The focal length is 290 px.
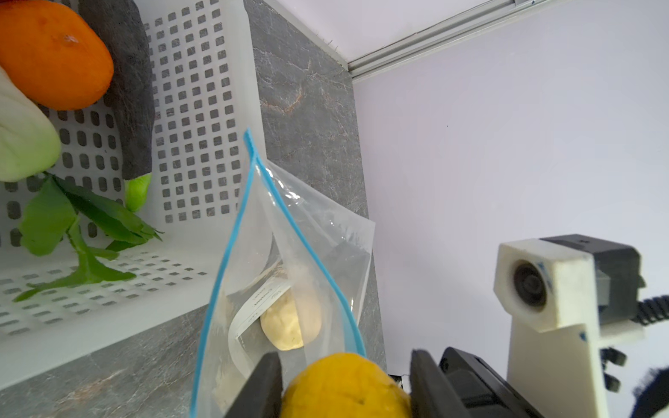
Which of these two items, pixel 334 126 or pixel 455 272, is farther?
pixel 455 272

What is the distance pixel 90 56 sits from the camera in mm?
187

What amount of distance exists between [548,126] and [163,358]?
0.682 m

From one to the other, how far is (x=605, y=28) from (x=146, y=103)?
0.717 metres

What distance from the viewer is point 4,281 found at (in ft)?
0.537

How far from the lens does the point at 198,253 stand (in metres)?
0.219

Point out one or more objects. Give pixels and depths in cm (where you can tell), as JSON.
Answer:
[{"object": "zip-top bag", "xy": [314, 238]}, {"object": "white perforated basket", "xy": [198, 86], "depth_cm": 21.8}]

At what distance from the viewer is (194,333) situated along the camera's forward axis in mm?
276

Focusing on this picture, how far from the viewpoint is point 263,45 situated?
41.2 cm

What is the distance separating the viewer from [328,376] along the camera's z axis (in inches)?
3.35

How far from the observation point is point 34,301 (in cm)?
14.3

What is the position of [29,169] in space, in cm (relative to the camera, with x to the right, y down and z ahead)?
(-16.9, -2.1, 16.3)

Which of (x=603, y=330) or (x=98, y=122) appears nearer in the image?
(x=603, y=330)

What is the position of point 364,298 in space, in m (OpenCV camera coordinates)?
(0.064, 0.174, 0.606)

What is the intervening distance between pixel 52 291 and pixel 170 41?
6.93 inches

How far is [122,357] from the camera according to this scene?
0.740ft

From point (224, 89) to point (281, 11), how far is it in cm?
33.4

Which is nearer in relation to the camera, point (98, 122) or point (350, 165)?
point (98, 122)
